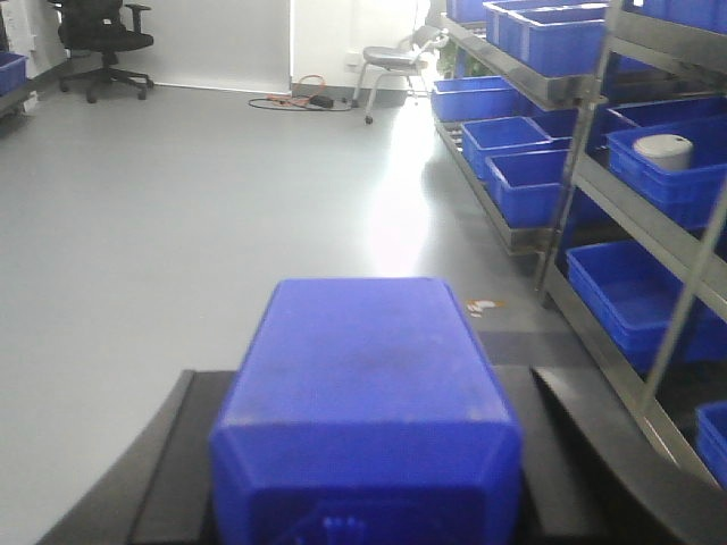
Looking at point x=217, y=50 and point x=351, y=231, the one further back is point x=217, y=50.
From point x=217, y=50 to point x=222, y=505 it is 438 cm.
Between point x=635, y=345 and point x=222, y=505, the one more in the foreground is point x=222, y=505.
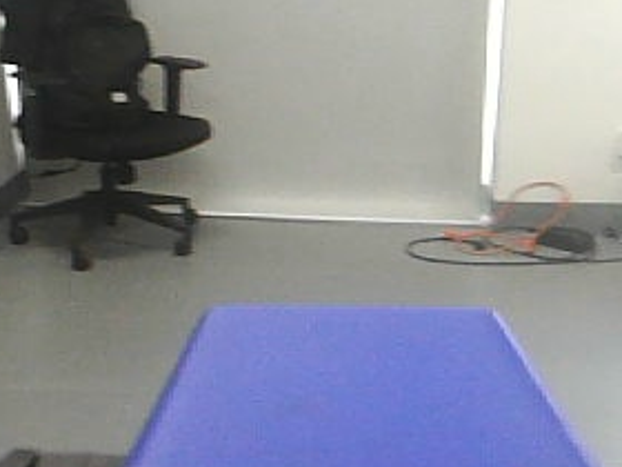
Looking at point x=434, y=403 and point x=349, y=154, the one further back is point x=349, y=154.
From point x=23, y=365 to point x=16, y=272 it is 68 cm.
Between point x=503, y=236 and point x=23, y=365, the one more in the foreground is point x=23, y=365.
